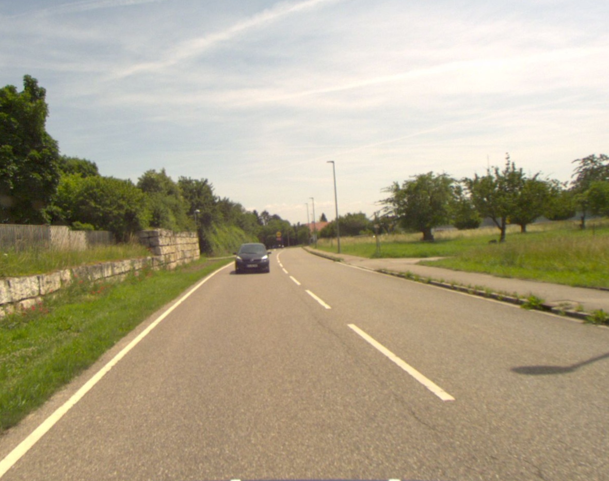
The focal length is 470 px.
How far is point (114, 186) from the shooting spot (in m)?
24.7

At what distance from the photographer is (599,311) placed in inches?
354

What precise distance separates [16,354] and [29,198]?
49.6 feet

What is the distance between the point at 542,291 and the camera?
11.7m

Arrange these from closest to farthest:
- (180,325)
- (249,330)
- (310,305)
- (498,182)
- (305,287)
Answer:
(249,330) → (180,325) → (310,305) → (305,287) → (498,182)

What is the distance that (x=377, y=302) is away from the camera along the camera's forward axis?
11896 millimetres

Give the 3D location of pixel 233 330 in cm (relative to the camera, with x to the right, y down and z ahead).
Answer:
(-141, 168, 866)

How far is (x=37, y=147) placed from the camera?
19.8 metres

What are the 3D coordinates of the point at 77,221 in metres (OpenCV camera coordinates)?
(-12.95, -1.05, 24.96)

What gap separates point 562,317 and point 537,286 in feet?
12.7

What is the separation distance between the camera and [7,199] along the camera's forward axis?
61.9ft

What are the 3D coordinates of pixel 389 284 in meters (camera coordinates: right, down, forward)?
(2.61, 1.44, 15.83)

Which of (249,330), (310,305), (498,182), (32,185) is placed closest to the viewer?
(249,330)

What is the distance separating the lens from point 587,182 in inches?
2493

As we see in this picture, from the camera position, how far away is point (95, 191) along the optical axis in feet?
79.6

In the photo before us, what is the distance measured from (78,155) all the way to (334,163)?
73.2 ft

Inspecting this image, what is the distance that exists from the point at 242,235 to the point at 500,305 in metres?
68.3

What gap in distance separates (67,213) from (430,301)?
902 inches

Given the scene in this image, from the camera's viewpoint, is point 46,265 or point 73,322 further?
point 46,265

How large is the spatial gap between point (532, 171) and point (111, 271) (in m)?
32.3

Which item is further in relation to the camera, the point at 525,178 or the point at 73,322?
the point at 525,178

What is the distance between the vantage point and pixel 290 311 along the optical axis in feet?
35.7

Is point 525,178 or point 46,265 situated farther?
point 525,178
